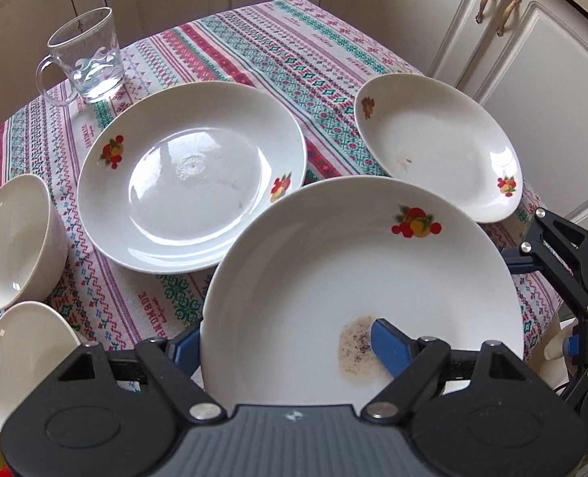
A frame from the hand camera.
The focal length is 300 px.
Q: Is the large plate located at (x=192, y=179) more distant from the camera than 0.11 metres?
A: yep
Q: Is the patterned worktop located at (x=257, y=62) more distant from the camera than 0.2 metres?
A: yep
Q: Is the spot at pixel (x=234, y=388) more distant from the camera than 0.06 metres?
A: yep
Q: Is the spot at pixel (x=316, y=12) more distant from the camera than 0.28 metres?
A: yep
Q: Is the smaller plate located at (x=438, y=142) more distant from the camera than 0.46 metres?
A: nope
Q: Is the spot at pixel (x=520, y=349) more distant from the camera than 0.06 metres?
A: yep
